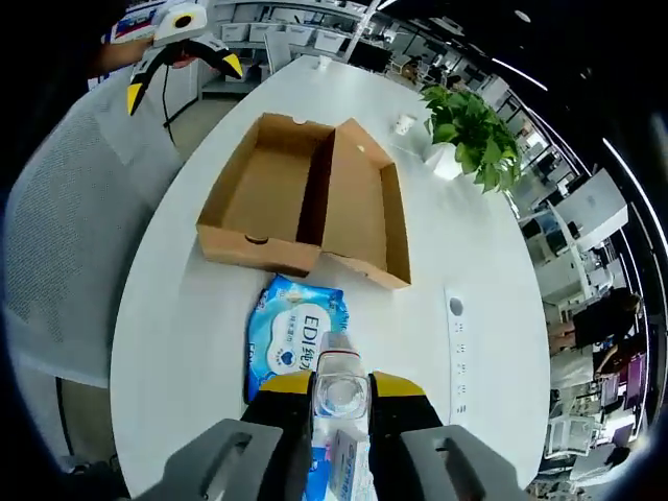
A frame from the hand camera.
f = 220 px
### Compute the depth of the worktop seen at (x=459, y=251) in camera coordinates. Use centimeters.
Close to 49.1 centimeters.

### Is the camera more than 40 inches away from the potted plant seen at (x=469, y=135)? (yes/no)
No.

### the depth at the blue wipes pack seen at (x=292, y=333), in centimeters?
25.3 centimeters or so.

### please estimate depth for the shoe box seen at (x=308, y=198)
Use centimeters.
The depth is 39.1 centimeters.

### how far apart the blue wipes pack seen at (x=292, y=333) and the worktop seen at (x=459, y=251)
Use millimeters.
Best guess: 441 millimeters.

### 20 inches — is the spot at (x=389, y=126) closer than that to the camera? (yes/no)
No.

